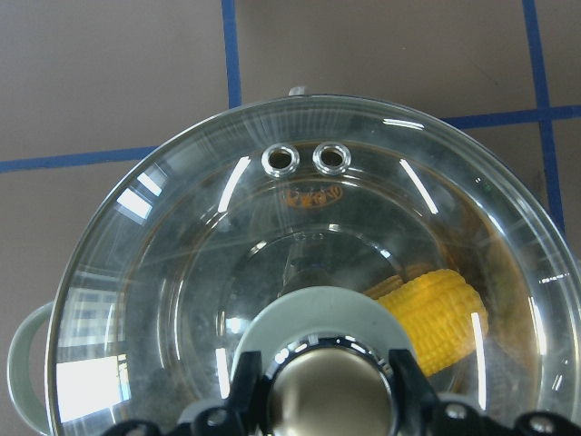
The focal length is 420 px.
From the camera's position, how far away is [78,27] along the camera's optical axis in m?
0.344

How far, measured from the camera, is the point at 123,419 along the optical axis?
0.205m

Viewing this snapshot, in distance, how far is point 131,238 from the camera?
8.14 inches

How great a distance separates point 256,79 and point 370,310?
237 mm

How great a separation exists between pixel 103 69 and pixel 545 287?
1.127 ft

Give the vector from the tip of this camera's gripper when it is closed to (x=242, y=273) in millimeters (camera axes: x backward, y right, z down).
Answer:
(-81, -41, -26)

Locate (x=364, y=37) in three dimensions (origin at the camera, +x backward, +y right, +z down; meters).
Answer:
(-0.333, 0.054, -0.141)

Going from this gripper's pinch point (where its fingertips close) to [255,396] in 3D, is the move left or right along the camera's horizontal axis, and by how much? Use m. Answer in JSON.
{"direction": "left", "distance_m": 0.023}

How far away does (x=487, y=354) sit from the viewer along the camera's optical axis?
222mm

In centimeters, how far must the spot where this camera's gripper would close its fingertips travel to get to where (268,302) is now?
8.5

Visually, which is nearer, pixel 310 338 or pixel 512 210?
pixel 310 338

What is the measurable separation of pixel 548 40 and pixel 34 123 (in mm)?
416

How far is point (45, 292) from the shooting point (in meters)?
0.330

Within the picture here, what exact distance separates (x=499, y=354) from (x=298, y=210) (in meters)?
0.130

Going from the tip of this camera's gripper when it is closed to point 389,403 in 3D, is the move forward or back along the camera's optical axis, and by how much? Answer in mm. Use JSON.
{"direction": "back", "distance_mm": 30}

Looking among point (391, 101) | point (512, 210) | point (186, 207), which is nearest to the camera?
point (512, 210)

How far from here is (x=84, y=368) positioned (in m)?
0.197

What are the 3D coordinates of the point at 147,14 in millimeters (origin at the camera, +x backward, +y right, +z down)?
(-342, -121, -164)

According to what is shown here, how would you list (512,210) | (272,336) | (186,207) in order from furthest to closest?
(186,207) > (512,210) > (272,336)

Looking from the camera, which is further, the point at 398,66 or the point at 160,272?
the point at 398,66

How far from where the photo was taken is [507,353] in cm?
21.3

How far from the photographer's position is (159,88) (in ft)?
1.106

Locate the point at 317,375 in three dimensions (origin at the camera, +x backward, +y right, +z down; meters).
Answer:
(-0.131, 0.007, 0.050)

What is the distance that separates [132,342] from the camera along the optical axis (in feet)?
0.703

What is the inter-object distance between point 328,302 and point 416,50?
0.253 metres

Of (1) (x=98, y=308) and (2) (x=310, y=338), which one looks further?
(1) (x=98, y=308)

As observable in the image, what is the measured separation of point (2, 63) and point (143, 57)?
0.120 meters
